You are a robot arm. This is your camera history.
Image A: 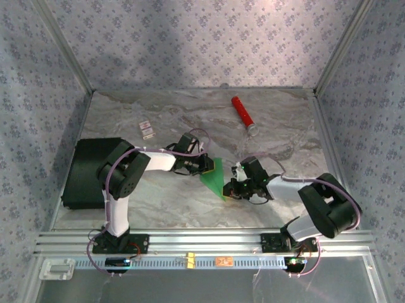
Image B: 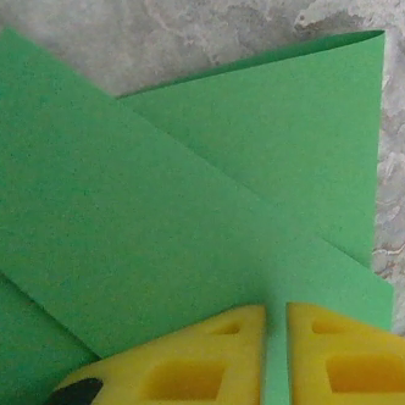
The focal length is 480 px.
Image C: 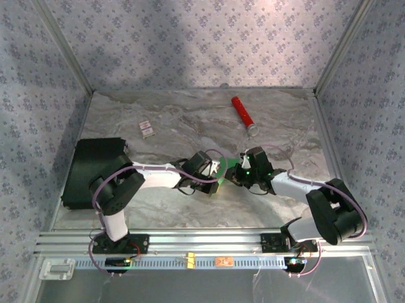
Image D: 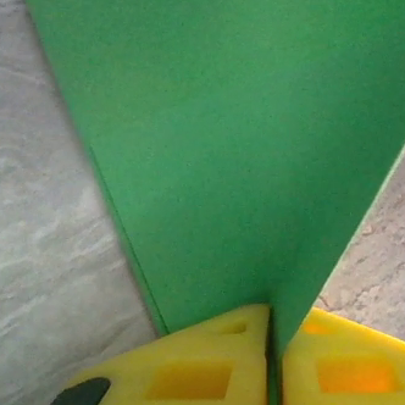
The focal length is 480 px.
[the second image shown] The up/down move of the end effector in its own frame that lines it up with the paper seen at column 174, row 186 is 3.9cm up.
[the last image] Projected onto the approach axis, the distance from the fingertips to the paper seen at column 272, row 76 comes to 1.9cm.
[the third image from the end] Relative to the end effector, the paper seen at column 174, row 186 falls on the left.
